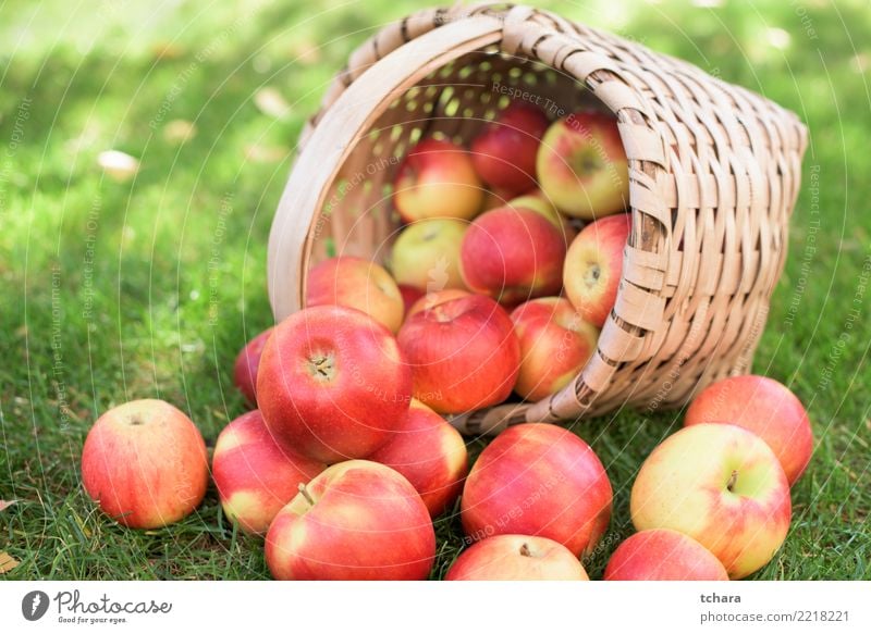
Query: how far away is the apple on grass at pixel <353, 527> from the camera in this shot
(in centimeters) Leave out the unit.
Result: 66.3
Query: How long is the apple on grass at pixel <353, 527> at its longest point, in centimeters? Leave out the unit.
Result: 7.8
